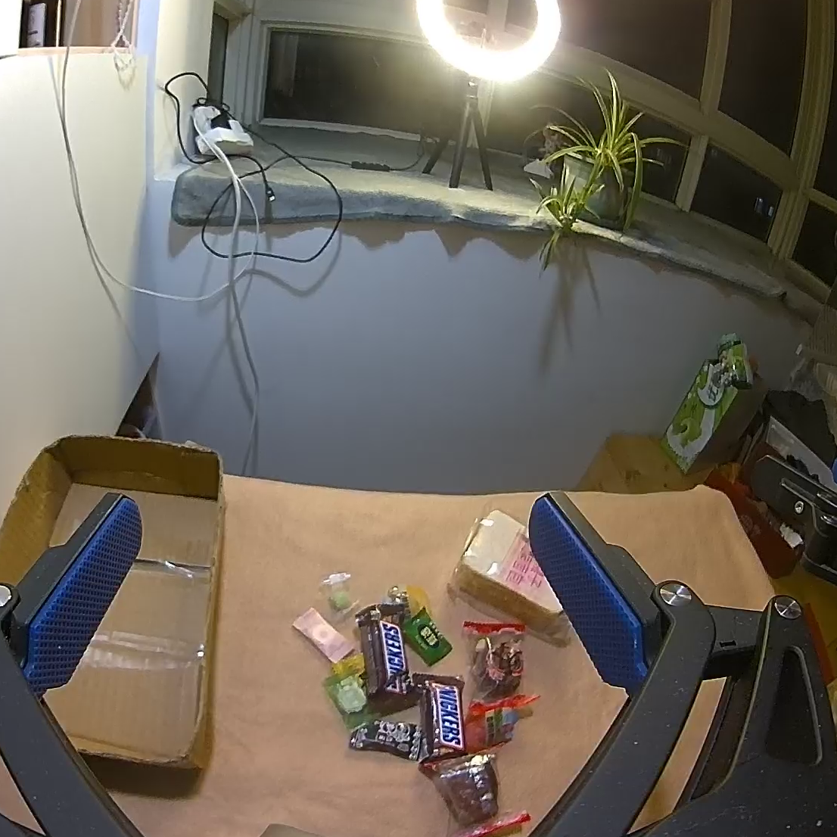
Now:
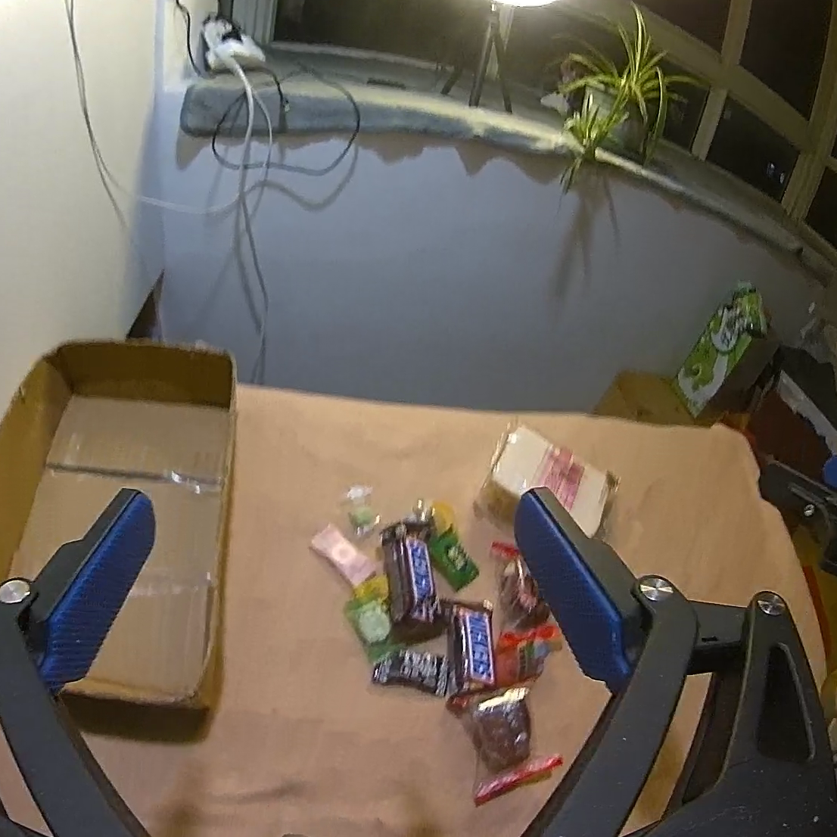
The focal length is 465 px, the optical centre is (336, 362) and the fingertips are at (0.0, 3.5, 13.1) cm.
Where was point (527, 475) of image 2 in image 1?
[498, 558]
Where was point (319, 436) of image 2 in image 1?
[303, 526]
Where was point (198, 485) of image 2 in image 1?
[190, 571]
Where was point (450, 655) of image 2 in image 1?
[422, 724]
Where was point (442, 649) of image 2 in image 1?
[415, 718]
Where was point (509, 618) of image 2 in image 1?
[479, 690]
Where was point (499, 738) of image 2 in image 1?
[466, 797]
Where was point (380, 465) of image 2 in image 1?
[359, 552]
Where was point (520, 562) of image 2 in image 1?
[489, 638]
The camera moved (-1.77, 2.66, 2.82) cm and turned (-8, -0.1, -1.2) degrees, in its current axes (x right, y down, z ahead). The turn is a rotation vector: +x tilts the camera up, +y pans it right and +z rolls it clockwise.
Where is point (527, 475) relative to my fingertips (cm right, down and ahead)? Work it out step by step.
In image 1: (498, 558)
Lens distortion: large, but it has little effect on this depth
Corrected for the turn = (498, 558) rotated by (8, 0.1, 1.2) degrees = (488, 489)
Disparity in x = 488 − 527 = -39 px
Pixels from centre = 488 − 336 = 152 px
Depth = (focal length × move right − pixels from centre × move ahead) ÷ disparity = (465 × (-1.77) − 152 × 2.82) ÷ (-39) = (-823.05 − 428.64) ÷ (-39) = -1251.69 ÷ (-39) = 32.1 cm
Right of the camera ≈ 14.4 cm
Down from the camera ≈ 8.5 cm
Offset = (right, down, depth) − fingertips = (14.4, 8.5, 32.1) − (0.0, 3.5, 13.1) = (14.4, 5.0, 19.0) cm
Between the fingers? no
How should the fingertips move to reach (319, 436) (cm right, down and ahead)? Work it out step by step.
In image 1: (303, 526)
Lens distortion: too large to triangulate
Depth by eye ≈ 37.5 cm
Right of the camera = (x − centre x) × depth ÷ focal length = (319 − 336) × 37.5 ÷ 465 = -1.4 cm
Down from the camera = (y − centre y) × depth ÷ focal length = (436 − 362) × 37.5 ÷ 465 = 6.0 cm
Offset = (right, down, depth) − fingertips = (-1.4, 6.0, 37.5) − (0.0, 3.5, 13.1) = (-1.4, 2.5, 24.4) cm
Between the fingers? no
